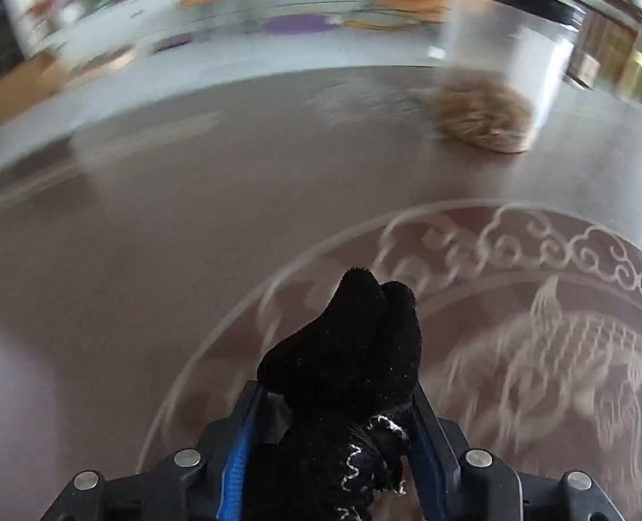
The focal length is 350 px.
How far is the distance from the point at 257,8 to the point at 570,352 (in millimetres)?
2565

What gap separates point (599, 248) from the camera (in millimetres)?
175

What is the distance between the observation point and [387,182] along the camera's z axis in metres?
0.202

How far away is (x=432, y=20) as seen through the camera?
52.34 inches

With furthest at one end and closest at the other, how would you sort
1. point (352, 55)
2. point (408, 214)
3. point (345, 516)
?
point (352, 55) > point (408, 214) > point (345, 516)

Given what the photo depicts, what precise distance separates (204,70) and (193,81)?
0.407 ft

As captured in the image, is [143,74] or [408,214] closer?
[408,214]

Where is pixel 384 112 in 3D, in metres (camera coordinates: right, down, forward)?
(0.047, -0.114, 0.251)

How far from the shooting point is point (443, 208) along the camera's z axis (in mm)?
190

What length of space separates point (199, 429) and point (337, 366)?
7.0 cm

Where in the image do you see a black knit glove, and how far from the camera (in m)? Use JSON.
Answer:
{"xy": [338, 352], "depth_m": 0.098}

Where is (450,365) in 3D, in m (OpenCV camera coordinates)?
(0.054, 0.043, 0.136)

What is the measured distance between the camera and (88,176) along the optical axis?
0.224 meters

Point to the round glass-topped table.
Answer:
(109, 260)

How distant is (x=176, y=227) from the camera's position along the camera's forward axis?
0.607ft

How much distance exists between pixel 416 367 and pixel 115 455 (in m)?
0.127

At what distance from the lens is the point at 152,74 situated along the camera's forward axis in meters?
1.617

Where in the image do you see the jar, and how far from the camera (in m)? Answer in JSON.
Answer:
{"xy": [499, 71], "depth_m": 0.193}

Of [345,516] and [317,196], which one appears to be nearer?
[345,516]

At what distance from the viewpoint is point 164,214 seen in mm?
192
